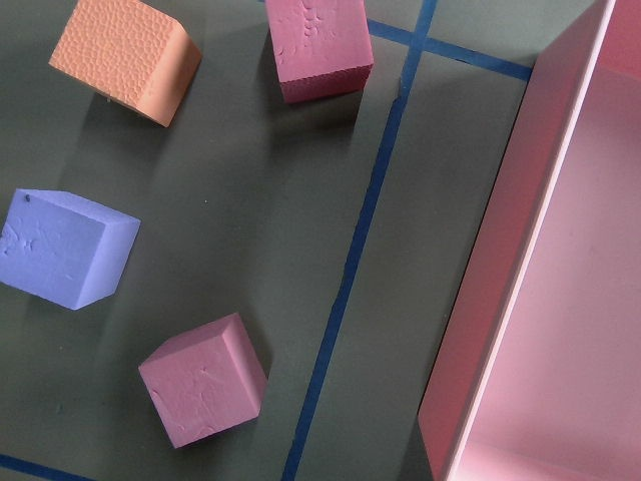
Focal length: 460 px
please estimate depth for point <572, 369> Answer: 35.7 centimetres
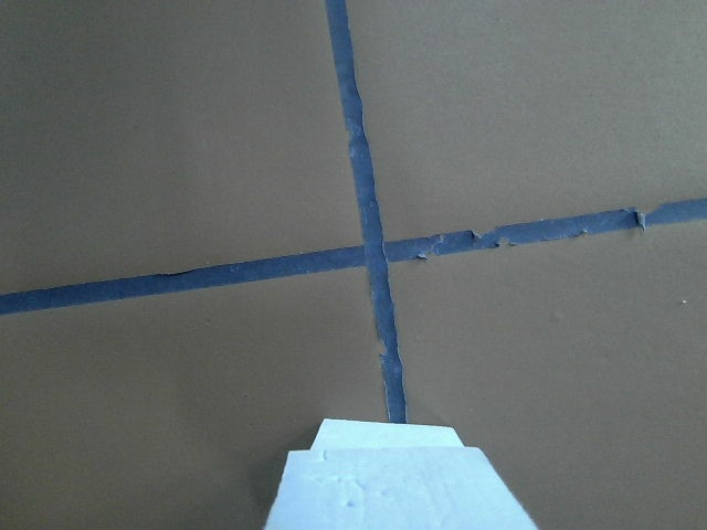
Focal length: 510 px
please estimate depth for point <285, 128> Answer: 24.9 centimetres
